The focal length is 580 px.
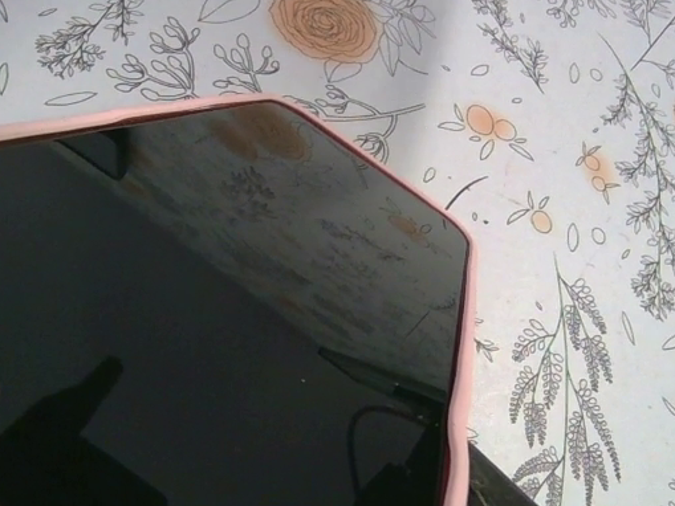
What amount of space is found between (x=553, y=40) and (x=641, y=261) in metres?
0.10

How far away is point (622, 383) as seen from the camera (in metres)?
0.18

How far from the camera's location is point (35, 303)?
0.206ft

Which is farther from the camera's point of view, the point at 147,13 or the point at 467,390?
the point at 147,13

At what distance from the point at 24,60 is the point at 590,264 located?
0.613 ft

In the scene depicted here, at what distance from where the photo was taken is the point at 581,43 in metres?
0.25

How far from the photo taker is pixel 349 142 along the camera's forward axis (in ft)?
0.58

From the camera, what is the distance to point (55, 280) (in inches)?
2.61

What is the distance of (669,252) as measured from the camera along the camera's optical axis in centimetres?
20.9

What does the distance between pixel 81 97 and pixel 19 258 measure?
4.38 inches

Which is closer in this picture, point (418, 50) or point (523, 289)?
point (523, 289)

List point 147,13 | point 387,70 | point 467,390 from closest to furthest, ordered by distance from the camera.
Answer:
1. point 467,390
2. point 147,13
3. point 387,70

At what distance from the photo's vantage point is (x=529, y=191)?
0.20m

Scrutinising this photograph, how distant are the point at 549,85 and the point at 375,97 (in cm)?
7.8

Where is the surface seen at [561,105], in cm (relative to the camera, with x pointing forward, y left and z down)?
(22.5, -8.6, -5.7)

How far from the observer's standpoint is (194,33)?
0.18 metres

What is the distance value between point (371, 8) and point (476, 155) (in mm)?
69

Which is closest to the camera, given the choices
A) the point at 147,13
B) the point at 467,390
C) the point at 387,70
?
the point at 467,390

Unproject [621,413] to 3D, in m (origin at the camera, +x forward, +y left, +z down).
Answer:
(0.174, -0.085, 0.048)

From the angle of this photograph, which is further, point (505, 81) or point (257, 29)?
point (505, 81)

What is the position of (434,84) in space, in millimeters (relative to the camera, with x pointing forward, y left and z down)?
(208, -34, -60)

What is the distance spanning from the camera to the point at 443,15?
22.5 centimetres

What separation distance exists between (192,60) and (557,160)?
132mm
